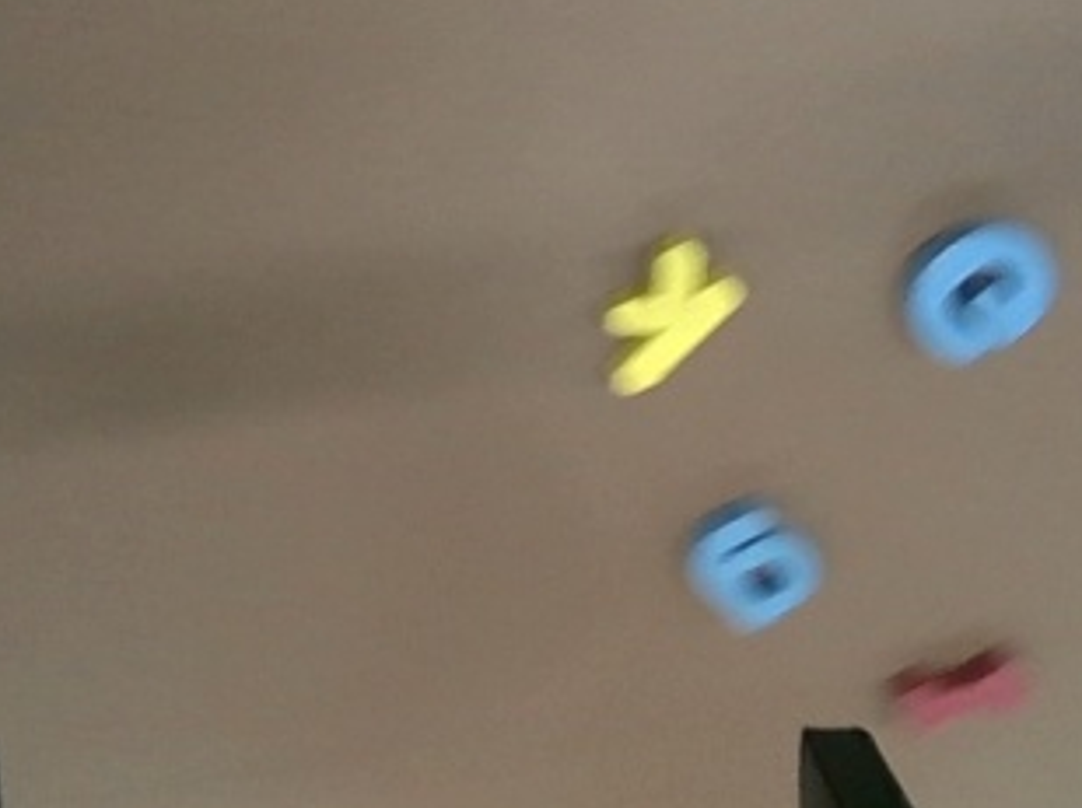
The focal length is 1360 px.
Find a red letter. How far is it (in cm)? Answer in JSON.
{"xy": [961, 683], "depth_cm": 36.1}
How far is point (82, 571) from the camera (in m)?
0.333
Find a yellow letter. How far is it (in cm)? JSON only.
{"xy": [670, 316], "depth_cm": 30.8}
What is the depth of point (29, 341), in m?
0.307
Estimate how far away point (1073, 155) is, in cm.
30.9
